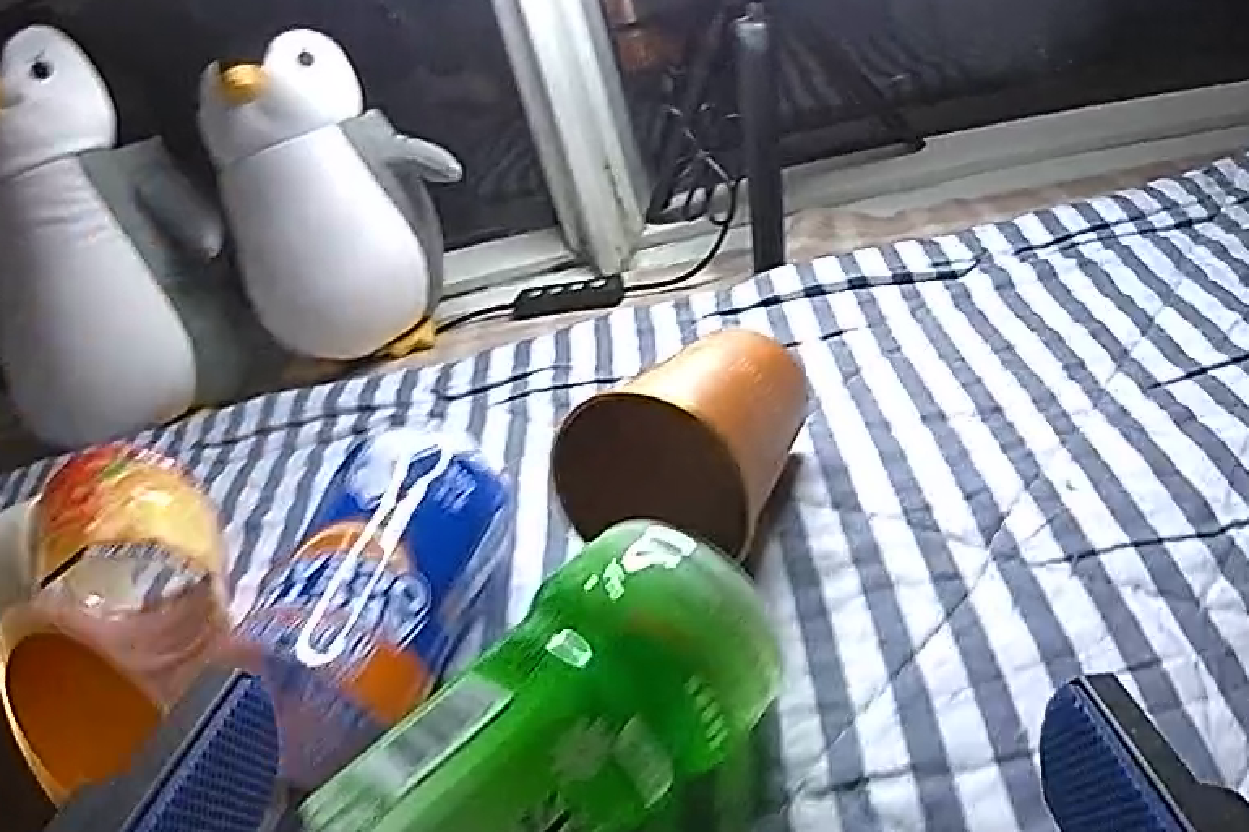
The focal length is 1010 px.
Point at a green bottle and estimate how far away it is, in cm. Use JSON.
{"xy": [636, 667], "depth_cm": 22.8}
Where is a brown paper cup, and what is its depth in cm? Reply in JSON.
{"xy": [691, 440], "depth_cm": 30.5}
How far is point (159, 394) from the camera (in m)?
0.570
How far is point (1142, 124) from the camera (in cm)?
60.4
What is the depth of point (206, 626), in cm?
31.9
